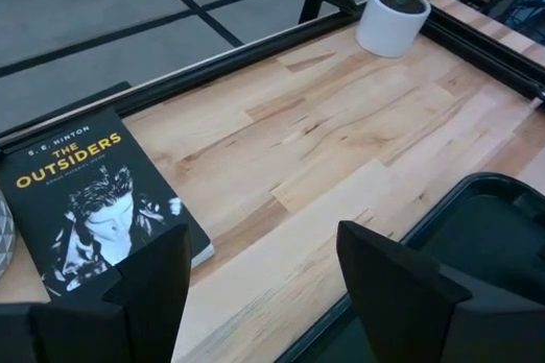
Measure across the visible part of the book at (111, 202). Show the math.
True span ≈ 14.4 cm
Opposite edges: (26, 243), (163, 178)
Apparent span = √((163 − 26)² + (243 − 178)²) = 152 px
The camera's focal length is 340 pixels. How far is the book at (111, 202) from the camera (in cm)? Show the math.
Depth = focal length × true span / apparent span = 340 × 14.4 / 152 = 32.2 cm
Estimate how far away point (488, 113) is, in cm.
53.1
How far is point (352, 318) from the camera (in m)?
0.317
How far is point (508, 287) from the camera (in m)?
0.356
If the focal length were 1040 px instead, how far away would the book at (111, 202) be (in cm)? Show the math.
Depth = focal length × true span / apparent span = 1040 × 14.4 / 152 = 98.5 cm
